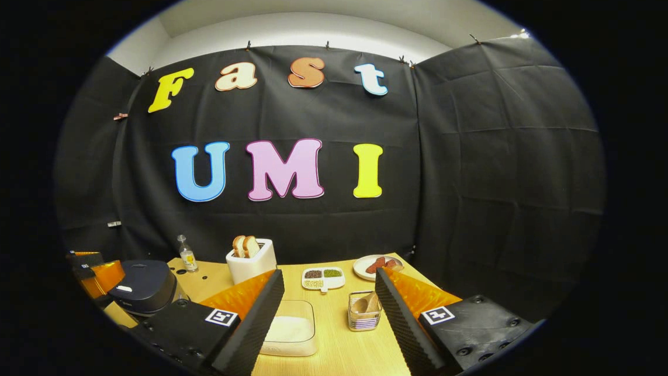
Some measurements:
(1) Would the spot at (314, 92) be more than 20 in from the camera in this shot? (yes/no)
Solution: Yes.
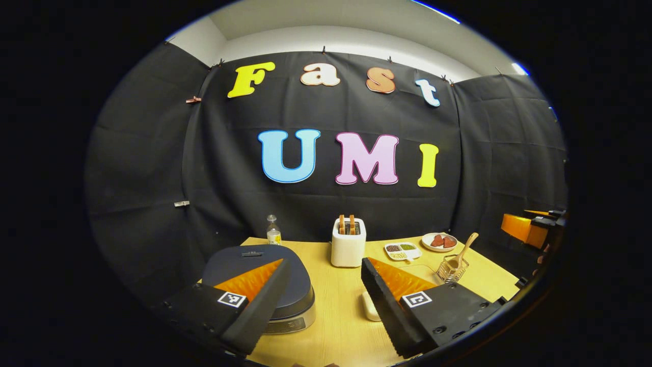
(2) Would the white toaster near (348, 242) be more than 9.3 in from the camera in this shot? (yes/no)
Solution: Yes.
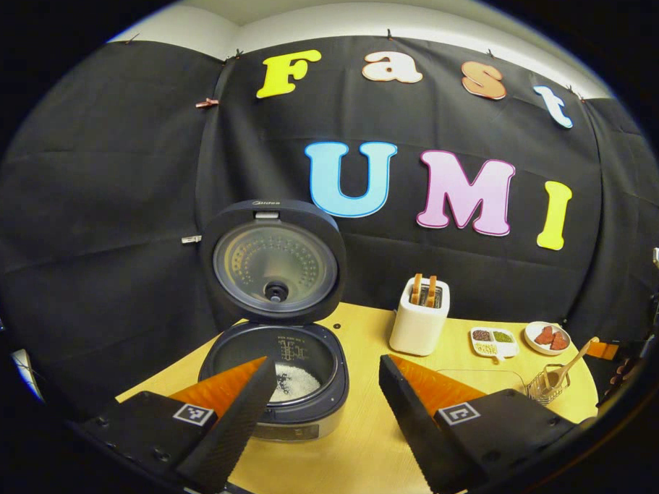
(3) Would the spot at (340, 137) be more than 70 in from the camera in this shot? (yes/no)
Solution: No.
